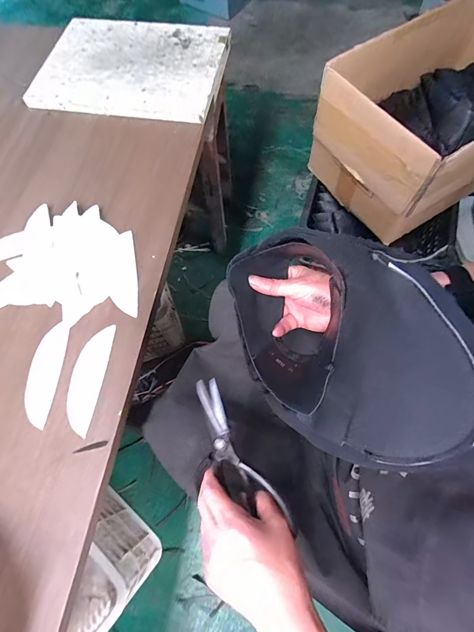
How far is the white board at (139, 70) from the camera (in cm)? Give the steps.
Edge pixels: (44, 61), (222, 76)
True span ≈ 39.1 cm
Span in the image = √((222 - 44)² + (76 - 61)²) = 179 px
Focal length ≈ 320 px
Depth = focal length · true span / span in the image = 320 · 39.1 / 179 = 69.9 cm
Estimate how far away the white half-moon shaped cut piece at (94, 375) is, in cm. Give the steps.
Edge pixels: (112, 325), (80, 437)
True span ≈ 16.8 cm
Span in the image = √((112 - 80)² + (437 - 325)²) = 116 px
Depth = focal length · true span / span in the image = 320 · 16.8 / 116 = 46.3 cm
